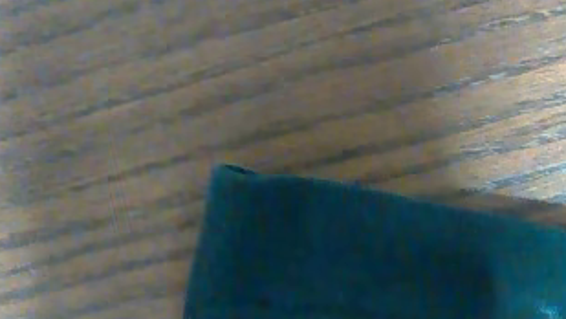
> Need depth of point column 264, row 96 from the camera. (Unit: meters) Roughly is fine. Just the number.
0.10
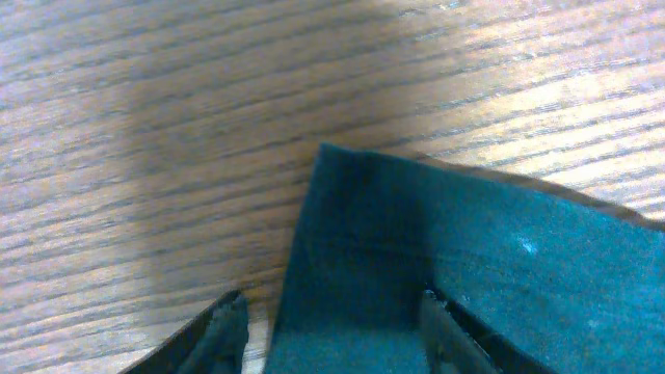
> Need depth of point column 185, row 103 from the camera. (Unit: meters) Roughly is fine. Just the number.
0.09
